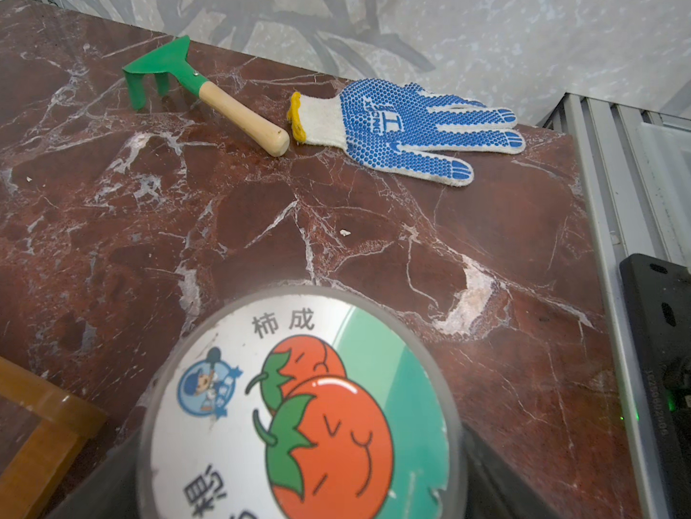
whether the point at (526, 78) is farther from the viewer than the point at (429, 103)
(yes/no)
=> Yes
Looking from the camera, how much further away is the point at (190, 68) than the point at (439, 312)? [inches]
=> The gap is 2in.
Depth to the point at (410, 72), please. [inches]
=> It's 16in away.
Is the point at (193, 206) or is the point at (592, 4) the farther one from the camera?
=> The point at (592, 4) is further.
